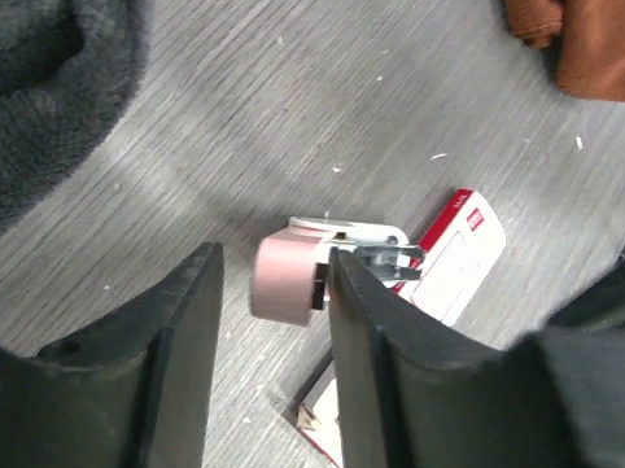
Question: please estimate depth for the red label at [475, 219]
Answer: 239 mm

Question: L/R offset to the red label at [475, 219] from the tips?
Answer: right 94 mm

